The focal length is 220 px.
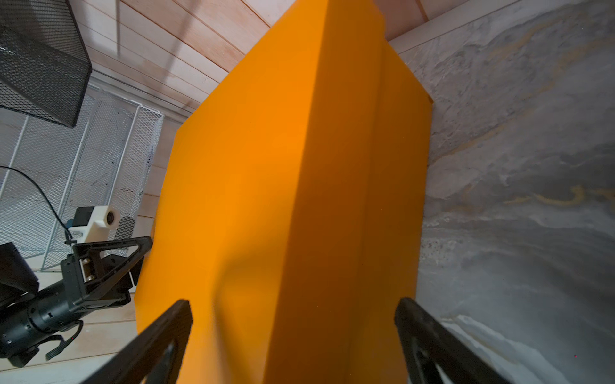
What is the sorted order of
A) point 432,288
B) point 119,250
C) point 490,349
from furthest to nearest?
point 119,250 > point 432,288 > point 490,349

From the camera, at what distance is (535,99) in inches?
4.73

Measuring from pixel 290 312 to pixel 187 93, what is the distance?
519 mm

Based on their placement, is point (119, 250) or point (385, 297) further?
point (119, 250)

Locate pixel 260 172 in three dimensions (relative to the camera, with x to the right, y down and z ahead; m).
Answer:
(-0.016, -0.007, 0.098)

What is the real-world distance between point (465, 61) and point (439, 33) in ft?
0.138

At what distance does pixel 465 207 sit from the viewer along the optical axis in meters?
0.134

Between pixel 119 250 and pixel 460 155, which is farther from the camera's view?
pixel 119 250

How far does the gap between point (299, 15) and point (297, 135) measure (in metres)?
0.061

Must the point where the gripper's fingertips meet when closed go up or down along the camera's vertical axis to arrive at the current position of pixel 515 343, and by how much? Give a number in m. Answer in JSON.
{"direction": "down", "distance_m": 0.020}

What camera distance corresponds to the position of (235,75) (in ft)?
0.532

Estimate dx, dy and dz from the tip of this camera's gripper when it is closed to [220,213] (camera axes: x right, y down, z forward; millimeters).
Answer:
(-44, -38, 29)

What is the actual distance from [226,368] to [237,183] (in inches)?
2.96

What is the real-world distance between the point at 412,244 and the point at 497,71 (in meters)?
0.116

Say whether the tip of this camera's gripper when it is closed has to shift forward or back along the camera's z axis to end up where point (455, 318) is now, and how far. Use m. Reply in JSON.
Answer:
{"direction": "forward", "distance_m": 0.031}

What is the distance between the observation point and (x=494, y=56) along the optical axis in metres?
0.140

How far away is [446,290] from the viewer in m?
0.132

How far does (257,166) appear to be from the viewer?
10.1cm

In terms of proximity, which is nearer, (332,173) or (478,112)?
(332,173)

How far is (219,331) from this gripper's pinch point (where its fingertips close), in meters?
0.035

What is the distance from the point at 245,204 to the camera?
0.335 ft

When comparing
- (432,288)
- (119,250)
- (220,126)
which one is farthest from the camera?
(119,250)

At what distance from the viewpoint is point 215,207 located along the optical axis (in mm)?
134

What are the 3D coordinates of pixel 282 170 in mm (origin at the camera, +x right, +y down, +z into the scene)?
(-5, -7, 84)

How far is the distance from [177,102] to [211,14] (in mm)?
307

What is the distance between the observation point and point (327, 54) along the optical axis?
84 mm

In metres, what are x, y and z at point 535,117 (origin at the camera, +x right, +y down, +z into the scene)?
(0.132, -0.036, 0.118)
